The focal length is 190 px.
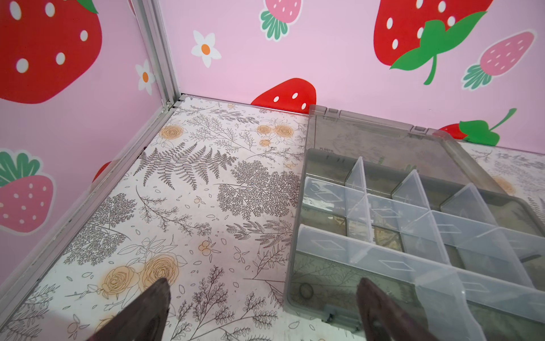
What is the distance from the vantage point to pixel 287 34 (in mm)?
371

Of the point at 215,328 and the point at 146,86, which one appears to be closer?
the point at 215,328

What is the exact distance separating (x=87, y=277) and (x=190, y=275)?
0.351 feet

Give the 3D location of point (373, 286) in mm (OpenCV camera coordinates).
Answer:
(48, 44, 84)

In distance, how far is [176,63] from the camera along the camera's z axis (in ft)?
1.43

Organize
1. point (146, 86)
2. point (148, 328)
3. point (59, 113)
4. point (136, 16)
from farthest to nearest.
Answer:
point (146, 86), point (136, 16), point (59, 113), point (148, 328)

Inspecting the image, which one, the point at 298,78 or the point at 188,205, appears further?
the point at 298,78

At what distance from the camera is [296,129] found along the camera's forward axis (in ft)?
1.31

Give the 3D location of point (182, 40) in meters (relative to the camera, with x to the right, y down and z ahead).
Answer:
(-0.174, -0.273, 0.405)

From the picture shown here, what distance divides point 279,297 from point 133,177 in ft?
0.85

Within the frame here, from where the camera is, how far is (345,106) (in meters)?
0.45

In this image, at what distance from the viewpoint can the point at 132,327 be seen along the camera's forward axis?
6.7 centimetres

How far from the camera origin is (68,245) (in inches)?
8.69

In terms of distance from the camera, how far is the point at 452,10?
0.32 metres

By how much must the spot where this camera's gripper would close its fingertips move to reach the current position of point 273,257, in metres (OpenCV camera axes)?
(0.011, 0.038, 0.138)

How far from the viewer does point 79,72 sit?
27.3 centimetres

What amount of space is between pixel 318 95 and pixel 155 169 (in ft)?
1.20

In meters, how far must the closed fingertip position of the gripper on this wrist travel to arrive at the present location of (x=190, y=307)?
0.14

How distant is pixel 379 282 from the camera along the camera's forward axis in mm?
223

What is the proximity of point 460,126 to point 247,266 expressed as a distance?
0.56 metres

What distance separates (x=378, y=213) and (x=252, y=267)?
17.8 centimetres

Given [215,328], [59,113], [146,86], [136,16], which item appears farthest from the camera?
[146,86]

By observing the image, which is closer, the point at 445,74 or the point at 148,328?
the point at 148,328

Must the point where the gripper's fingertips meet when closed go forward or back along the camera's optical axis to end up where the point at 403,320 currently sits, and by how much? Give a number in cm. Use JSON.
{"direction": "back", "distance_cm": 2.8}

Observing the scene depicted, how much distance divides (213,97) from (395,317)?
1.643ft

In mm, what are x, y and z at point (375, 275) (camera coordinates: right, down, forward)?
(132, 107, 226)

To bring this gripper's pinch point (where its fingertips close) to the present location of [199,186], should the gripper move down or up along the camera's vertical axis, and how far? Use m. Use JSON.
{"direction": "up", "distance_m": 0.039}
